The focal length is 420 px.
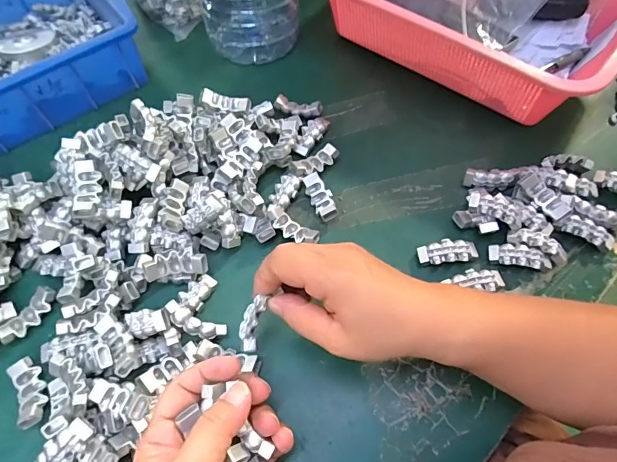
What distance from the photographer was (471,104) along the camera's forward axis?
1.420 feet

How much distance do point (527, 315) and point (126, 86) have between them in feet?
1.393

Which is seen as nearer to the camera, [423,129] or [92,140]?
[92,140]

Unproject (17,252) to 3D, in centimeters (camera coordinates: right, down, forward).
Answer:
(-24.2, 1.7, 35.2)

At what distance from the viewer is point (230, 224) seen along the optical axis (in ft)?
1.136

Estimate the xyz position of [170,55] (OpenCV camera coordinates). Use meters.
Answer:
(-0.159, -0.203, 0.489)

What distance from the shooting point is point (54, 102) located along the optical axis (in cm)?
41.2

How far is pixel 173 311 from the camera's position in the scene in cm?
30.8

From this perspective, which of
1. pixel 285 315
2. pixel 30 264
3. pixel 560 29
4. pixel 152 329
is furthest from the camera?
pixel 560 29

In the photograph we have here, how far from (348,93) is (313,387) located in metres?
0.301

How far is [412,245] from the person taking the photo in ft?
1.190

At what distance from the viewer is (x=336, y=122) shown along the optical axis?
1.411ft

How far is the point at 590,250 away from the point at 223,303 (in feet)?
1.009

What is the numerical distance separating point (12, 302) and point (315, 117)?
1.014 feet

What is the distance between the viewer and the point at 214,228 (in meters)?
0.360

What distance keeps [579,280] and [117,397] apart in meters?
0.361

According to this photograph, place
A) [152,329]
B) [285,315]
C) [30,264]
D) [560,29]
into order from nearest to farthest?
[285,315] < [152,329] < [30,264] < [560,29]

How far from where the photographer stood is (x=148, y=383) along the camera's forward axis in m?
0.293

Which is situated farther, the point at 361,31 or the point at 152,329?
the point at 361,31

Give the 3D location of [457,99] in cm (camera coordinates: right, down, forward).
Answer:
(15.3, -13.5, 43.7)

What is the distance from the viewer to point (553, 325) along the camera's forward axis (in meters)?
0.264

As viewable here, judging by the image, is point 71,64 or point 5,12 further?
point 5,12

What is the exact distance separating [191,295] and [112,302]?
5.7 cm
